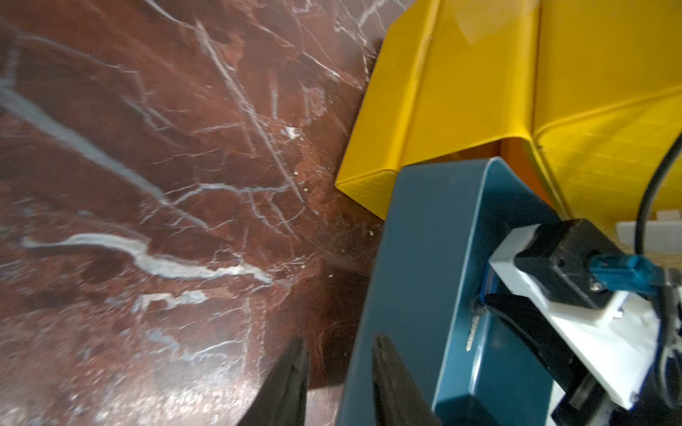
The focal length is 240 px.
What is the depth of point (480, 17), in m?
0.16
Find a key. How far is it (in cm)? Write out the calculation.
Location: (479, 309)
Endpoints: (466, 344), (480, 304)
Size in the image = sqrt((480 - 466)**2 + (344 - 304)**2) = 42 px
True size ~ 4.1 cm
Depth = focal length * true size / size in the image = 240 * 4.1 / 42 = 23.4 cm
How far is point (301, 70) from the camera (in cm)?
21.4
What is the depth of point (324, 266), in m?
0.22
